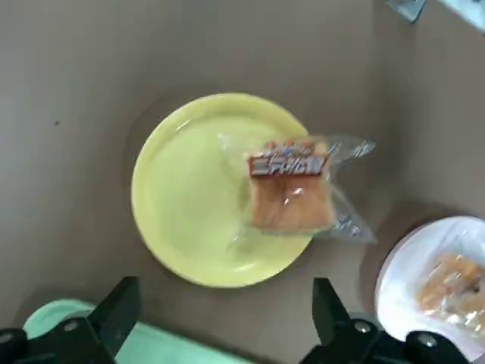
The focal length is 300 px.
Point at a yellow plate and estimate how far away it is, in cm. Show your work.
Position in the image: (189, 199)
Endpoints: (218, 95), (222, 287)
Span in pixels = √((222 - 218)² + (287 - 95)²) = 192 px
Real span ≈ 18.3 cm
Distance = focal length × real span / span in pixels = 300 × 18.3 / 192 = 28.6 cm
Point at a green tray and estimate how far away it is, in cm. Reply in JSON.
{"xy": [148, 344], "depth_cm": 29.9}
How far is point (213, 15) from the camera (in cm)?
27.7
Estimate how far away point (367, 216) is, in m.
0.326
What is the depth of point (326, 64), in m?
0.299
